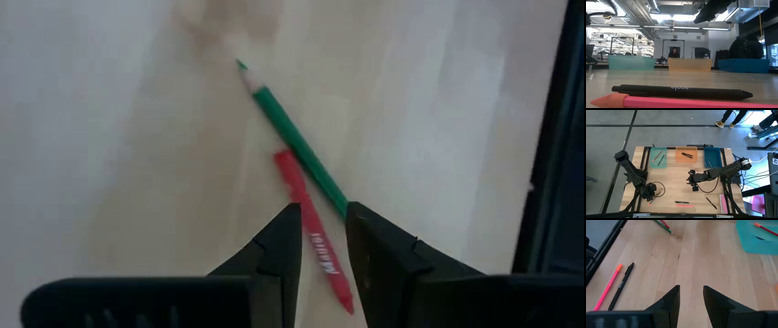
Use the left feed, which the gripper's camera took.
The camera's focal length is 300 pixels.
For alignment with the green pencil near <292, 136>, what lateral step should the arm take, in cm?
1cm left to line up with the green pencil near <292, 136>.
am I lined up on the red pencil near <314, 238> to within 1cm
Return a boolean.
false
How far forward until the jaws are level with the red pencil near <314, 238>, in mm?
27mm in the pointing direction.
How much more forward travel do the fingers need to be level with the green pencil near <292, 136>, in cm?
About 4cm along the axis.
